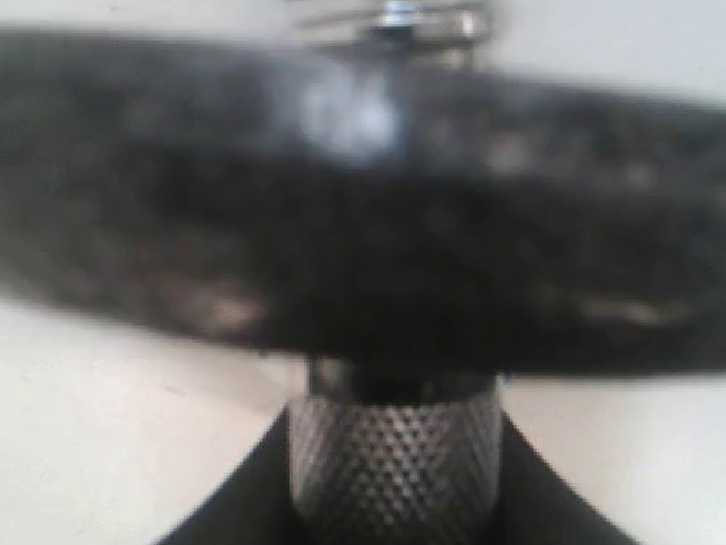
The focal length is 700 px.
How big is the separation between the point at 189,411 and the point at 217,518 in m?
0.06

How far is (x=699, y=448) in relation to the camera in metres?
0.14

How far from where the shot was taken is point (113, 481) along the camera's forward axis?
0.14 metres

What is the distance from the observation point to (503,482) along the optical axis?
8.6 centimetres

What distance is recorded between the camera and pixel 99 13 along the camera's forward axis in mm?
118

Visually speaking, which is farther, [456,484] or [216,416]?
[216,416]

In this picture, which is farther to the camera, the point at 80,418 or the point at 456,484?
the point at 80,418

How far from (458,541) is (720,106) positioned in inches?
3.62

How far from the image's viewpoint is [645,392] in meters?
0.14

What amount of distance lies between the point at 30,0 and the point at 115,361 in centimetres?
6.3

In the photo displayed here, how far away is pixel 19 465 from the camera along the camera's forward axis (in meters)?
0.14

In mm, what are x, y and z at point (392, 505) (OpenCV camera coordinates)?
(3, 26, 79)

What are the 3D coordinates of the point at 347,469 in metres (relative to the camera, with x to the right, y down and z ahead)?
(-0.002, 0.022, 0.080)

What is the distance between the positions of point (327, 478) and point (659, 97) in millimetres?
90

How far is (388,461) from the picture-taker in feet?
0.26

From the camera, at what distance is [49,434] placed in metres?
0.13

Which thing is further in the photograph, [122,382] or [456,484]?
[122,382]

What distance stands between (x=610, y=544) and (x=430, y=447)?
0.068 ft

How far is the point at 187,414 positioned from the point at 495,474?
0.229 ft

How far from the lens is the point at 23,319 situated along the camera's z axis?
0.425 feet

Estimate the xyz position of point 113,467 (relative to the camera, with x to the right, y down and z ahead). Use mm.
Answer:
(-47, 37, 136)

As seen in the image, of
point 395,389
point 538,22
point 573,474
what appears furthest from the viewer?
point 573,474

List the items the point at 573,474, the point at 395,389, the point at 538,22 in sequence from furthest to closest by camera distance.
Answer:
the point at 573,474
the point at 538,22
the point at 395,389
